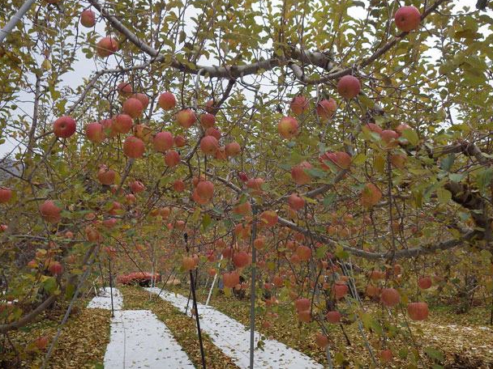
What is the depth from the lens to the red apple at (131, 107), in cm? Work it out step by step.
Edges: (122, 107), (143, 107)
Physical size across the line of sight ≈ 9.7 cm
Size in the image = 143 - 122 = 21 px
Focal length ≈ 370 px
Distance = focal length · physical size / size in the image = 370 · 9.7 / 21 = 170.9 cm
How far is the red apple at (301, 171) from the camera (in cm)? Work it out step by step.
Edges: (302, 161), (302, 184)
Physical size across the line of sight ≈ 12.4 cm
Size in the image = 184 - 161 = 23 px
Distance = focal length · physical size / size in the image = 370 · 12.4 / 23 = 199.5 cm
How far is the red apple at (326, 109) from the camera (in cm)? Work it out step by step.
Edges: (327, 99), (327, 119)
Physical size across the line of sight ≈ 11.5 cm
Size in the image = 119 - 99 = 20 px
Distance = focal length · physical size / size in the image = 370 · 11.5 / 20 = 212.8 cm
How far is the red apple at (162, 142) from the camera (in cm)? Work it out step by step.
Edges: (152, 142), (174, 142)
Physical size across the line of sight ≈ 10.4 cm
Size in the image = 174 - 152 = 22 px
Distance = focal length · physical size / size in the image = 370 · 10.4 / 22 = 174.9 cm
